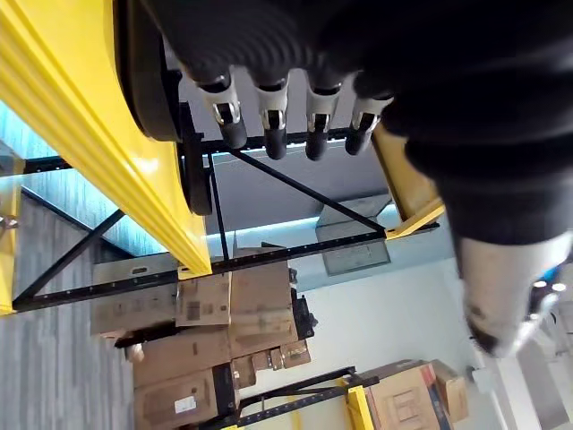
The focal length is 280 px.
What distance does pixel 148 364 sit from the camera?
1.359 m

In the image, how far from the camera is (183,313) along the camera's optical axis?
114.7cm

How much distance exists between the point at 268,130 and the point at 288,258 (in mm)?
601

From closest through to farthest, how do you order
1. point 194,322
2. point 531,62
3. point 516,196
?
point 531,62 → point 516,196 → point 194,322

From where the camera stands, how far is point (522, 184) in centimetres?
7.7

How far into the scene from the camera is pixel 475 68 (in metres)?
0.062

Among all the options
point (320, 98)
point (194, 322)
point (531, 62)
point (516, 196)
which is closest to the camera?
point (531, 62)

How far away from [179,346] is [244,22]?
157.3cm

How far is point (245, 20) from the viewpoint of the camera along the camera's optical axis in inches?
2.81

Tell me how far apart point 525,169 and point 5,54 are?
18.9 centimetres

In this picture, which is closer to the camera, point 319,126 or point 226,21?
point 226,21

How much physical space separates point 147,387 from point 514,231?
1.626 metres

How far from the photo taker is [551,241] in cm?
9.5

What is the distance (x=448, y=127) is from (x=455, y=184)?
0.016 meters

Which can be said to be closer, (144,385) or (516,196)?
(516,196)

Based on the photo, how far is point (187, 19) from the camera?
2.49 inches

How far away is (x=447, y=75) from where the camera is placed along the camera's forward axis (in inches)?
2.62

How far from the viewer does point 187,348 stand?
1.403 meters

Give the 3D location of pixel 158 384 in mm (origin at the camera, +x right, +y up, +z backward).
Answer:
(-637, -733, -1337)

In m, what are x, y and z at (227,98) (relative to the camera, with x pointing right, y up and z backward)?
(-0.029, 0.059, -0.127)

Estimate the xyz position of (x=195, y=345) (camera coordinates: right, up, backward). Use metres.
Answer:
(-0.486, -0.578, -1.413)

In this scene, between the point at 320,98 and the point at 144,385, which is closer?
the point at 320,98
